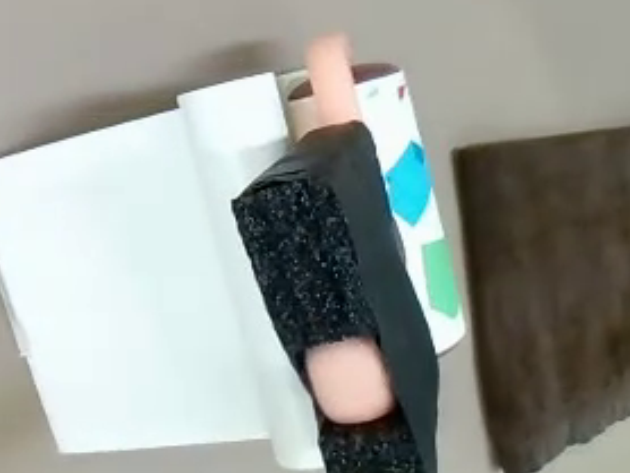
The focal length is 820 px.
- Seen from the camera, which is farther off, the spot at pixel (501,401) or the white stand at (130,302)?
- It would be the spot at pixel (501,401).
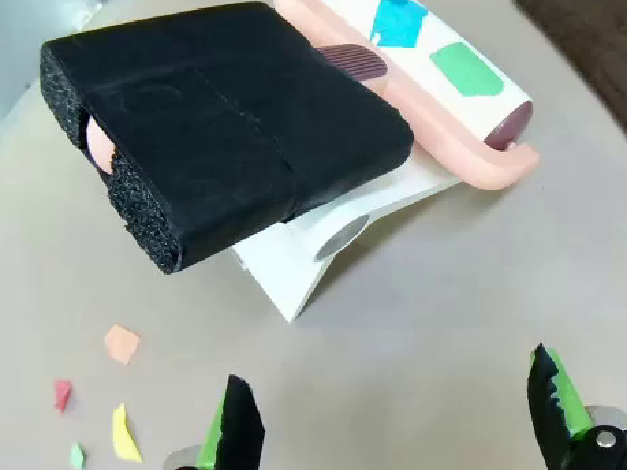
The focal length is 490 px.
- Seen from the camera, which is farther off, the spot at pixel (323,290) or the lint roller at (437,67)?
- It would be the spot at pixel (323,290).
